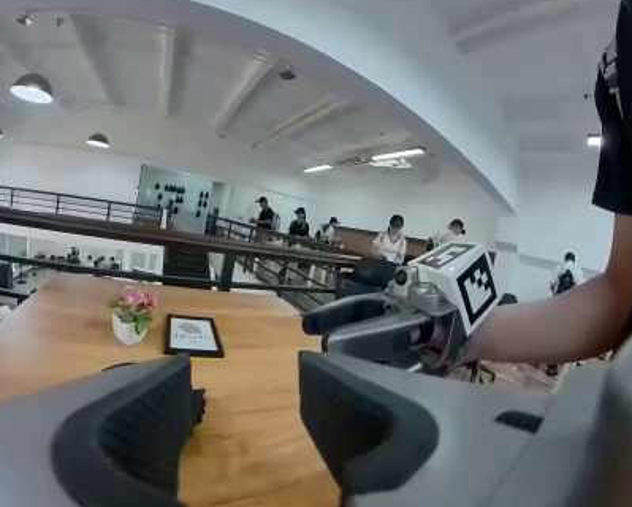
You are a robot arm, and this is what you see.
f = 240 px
Question: Estimate the distance from the camera to point column 45, row 86.
1) 0.587 m
2) 1.073 m
Answer: 2

Question: distance camera point column 257, row 18
1) 0.394 m
2) 1.353 m
3) 0.595 m
4) 0.897 m
Answer: 4

Question: Checking: how far is point column 111, row 95 from my camera right now?
1) 3.154 m
2) 4.474 m
3) 6.345 m
Answer: 1

Question: Can you tell how far point column 243, row 422 is from the camera?
1) 0.583 m
2) 0.377 m
Answer: 2

Question: camera distance: point column 152, row 221 less than point column 247, row 362?
1) No
2) Yes
Answer: 1

Question: What depth would a depth sensor at the camera report for point column 277, row 365?
1) 0.602 m
2) 1.033 m
Answer: 1

Question: Give me the direct distance from point column 45, row 86 to point column 257, row 18.
1) 4.378 m
2) 2.529 m
3) 1.461 m
Answer: 2

Question: What's the distance between point column 277, row 365 and point column 111, row 95?
1) 6.007 m
2) 11.556 m
Answer: 1

